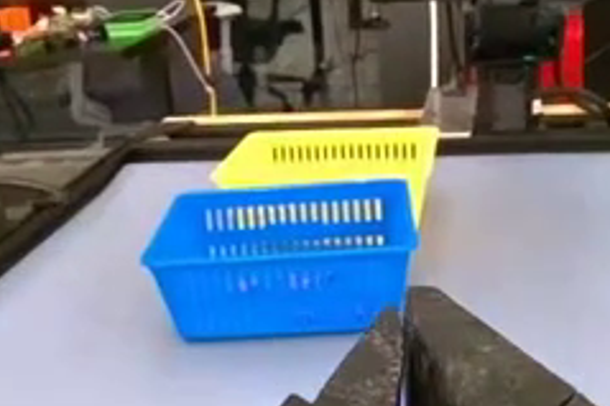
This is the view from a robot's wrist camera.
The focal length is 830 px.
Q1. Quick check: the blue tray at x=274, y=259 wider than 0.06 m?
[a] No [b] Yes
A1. b

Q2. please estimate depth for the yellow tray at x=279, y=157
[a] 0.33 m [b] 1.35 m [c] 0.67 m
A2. c

